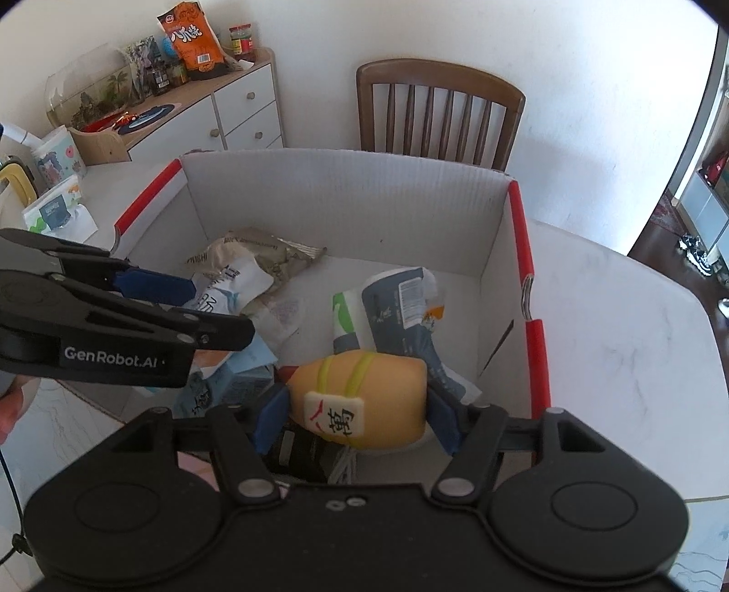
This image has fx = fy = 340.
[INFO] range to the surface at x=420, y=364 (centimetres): 14.0
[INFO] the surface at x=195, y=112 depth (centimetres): 62.4
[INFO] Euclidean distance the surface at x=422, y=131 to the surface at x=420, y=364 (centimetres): 93.7
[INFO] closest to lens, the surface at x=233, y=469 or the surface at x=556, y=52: surface at x=233, y=469
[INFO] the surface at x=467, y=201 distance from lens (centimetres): 23.3
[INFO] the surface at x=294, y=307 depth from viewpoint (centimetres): 26.7
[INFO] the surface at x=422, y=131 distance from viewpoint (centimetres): 88.3
